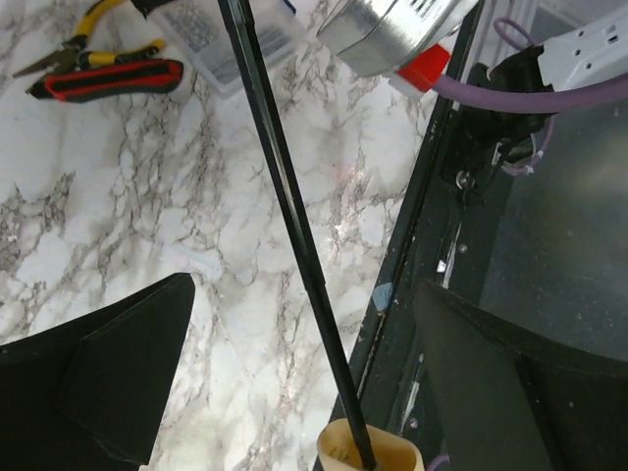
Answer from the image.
**Question:** What's the distance between pixel <196, 214> and pixel <11, 255> (cm)? Roughly is fine. Leave out the unit.
**Answer:** 19

**Question:** Is it pixel <365, 38> or pixel <74, 388> that's farther from the camera?
**Answer:** pixel <365, 38>

**Question:** Identify the one closer to the camera: the pliers or pixel <372, 136>.
**Answer:** pliers

